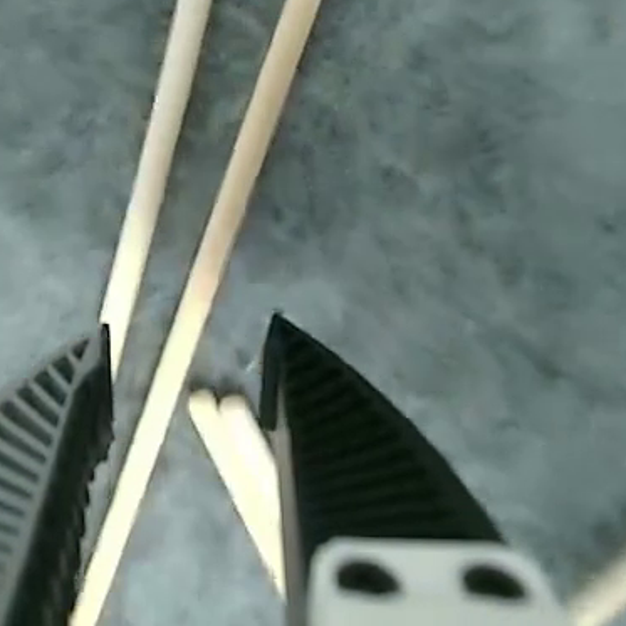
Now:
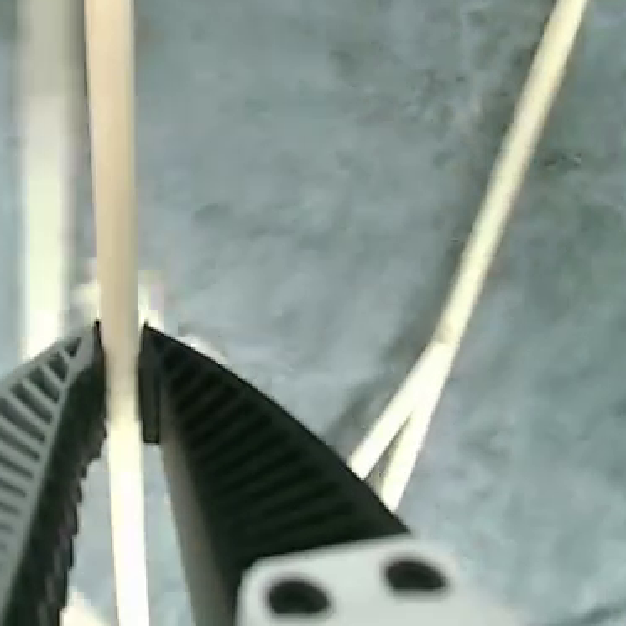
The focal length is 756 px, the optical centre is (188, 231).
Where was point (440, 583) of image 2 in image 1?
on the gripper
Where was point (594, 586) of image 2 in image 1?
out of view
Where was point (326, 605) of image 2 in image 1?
on the gripper
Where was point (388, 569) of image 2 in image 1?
on the gripper
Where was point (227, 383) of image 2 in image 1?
on the gripper
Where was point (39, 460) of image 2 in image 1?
on the gripper
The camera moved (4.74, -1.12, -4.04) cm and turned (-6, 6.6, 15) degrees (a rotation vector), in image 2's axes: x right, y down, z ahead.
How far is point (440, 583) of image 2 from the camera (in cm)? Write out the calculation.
In image 1: it moves with the camera, so can't triangulate
Depth: about 7.4 cm
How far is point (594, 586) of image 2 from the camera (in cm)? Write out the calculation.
In image 1: out of view, so can't triangulate
Depth: about 22.2 cm
